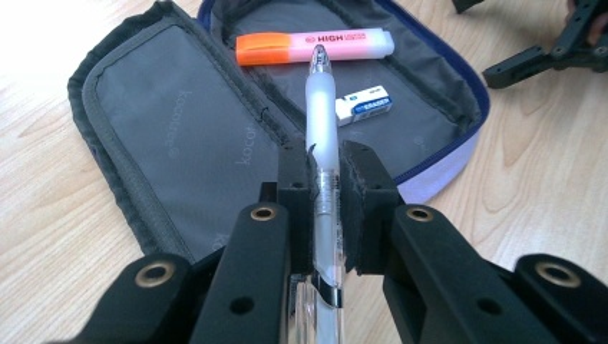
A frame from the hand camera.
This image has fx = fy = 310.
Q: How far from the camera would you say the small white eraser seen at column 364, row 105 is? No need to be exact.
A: approx. 22 cm
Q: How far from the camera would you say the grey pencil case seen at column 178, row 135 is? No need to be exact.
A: approx. 19 cm
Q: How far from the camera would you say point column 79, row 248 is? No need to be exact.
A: approx. 18 cm
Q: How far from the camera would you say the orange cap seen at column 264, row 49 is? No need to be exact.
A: approx. 23 cm
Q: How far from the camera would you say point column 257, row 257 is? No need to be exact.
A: approx. 6 cm
